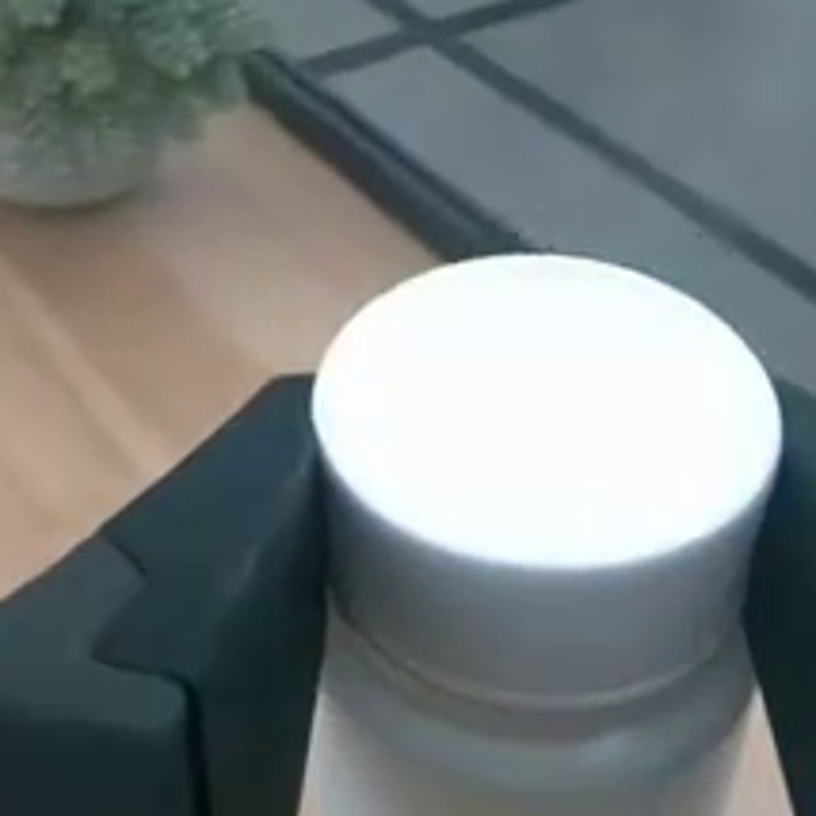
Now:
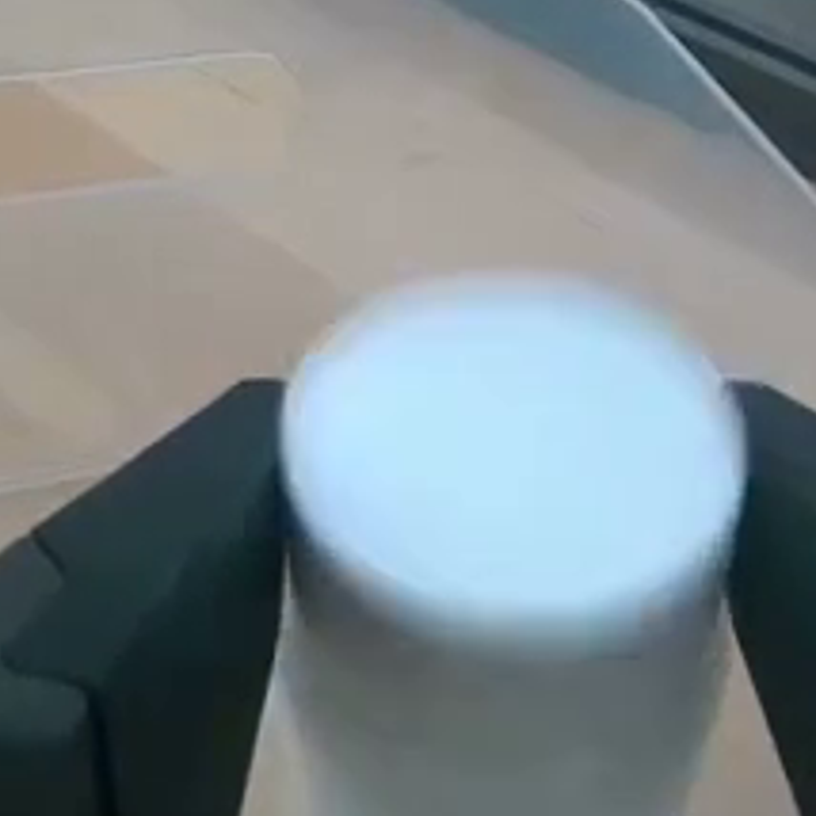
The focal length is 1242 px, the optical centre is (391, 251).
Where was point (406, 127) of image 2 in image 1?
hidden
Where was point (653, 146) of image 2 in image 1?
out of view
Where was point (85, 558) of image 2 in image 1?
on the gripper
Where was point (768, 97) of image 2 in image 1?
out of view
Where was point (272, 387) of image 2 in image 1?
on the gripper
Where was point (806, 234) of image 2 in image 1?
out of view
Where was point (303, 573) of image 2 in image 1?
on the gripper
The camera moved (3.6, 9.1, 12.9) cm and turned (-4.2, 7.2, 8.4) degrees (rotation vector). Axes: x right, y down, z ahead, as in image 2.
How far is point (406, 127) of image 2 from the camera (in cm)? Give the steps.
Same point in image 1: hidden, so can't triangulate
Estimated depth ≈ 27.5 cm
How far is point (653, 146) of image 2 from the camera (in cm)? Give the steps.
Same point in image 1: out of view, so can't triangulate
Estimated depth ≈ 27.7 cm
